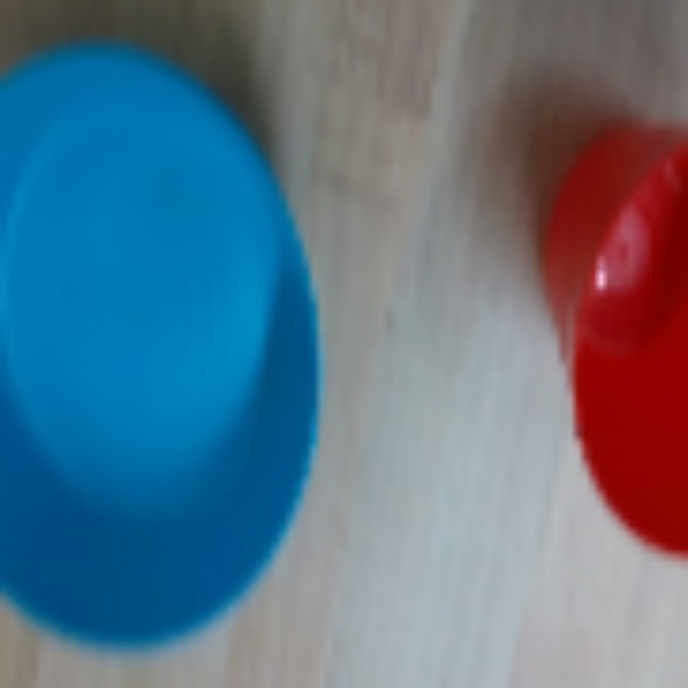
Does the camera see the spot at pixel (555, 608) at a greater distance than the spot at pixel (563, 238)? Answer: Yes
Roughly how far is the spot at pixel (555, 608) from the spot at pixel (245, 139) in the actual scene, in inches? Reply in plain English. Answer: The real-world distance between the spot at pixel (555, 608) and the spot at pixel (245, 139) is approximately 6.4 inches.
Give me the range from the camera to the spot at pixel (245, 139). (Unit: inches) Reply in plain English. Answer: In this image, the depth of the spot at pixel (245, 139) is roughly 11.1 inches.
For this image, determine the depth of the spot at pixel (275, 623). (Unit: inches) Reply in plain English. Answer: From where the picture was taken, the spot at pixel (275, 623) is about 13.0 inches away.
